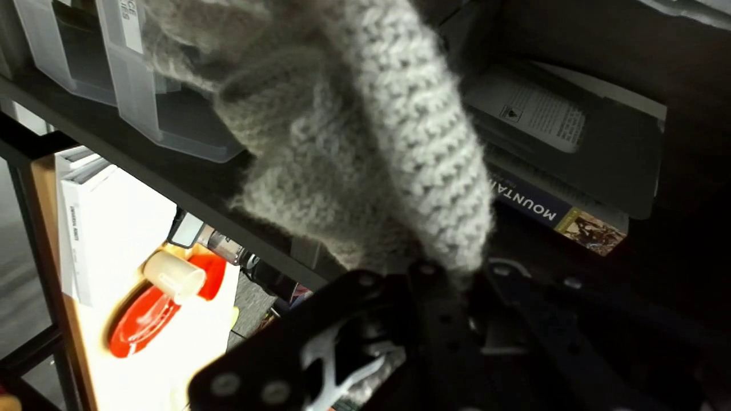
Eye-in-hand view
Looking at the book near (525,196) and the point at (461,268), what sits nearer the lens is the point at (461,268).
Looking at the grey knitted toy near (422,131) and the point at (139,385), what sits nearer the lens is the grey knitted toy near (422,131).
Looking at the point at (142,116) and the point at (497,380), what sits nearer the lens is the point at (497,380).
